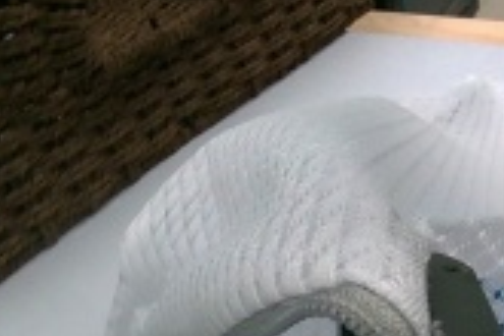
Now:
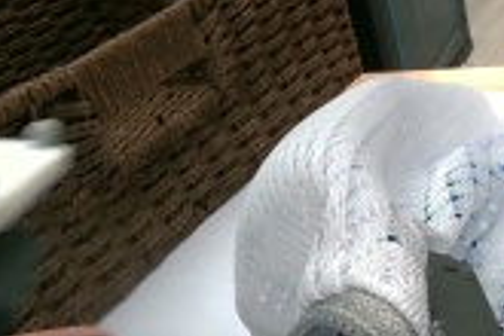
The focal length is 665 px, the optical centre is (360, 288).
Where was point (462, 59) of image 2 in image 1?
[470, 14]
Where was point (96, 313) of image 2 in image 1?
[62, 224]
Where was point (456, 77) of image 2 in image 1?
[470, 27]
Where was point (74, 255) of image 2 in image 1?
[44, 158]
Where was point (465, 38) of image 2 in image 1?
out of view
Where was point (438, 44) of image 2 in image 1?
out of view
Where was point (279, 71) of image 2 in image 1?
out of view
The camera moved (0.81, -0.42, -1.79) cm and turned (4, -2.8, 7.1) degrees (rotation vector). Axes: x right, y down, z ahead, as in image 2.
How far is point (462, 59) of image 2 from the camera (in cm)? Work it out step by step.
Match in image 1: (470, 14)
Lens distortion: small
Without the rotation = (470, 14) rotated by (-4, 2.8, -7.1) degrees = (469, 52)
Disparity in x = 469 - 462 = 7 px, too small to triangulate
Estimated depth ~ 204.4 cm
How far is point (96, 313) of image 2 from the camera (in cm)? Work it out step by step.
Match in image 1: (62, 224)
Lens distortion: small
Without the rotation = (62, 224) rotated by (-4, 2.8, -7.1) degrees = (98, 306)
Disparity in y = 306 - 313 = -7 px, too small to triangulate
Estimated depth ~ 33.3 cm
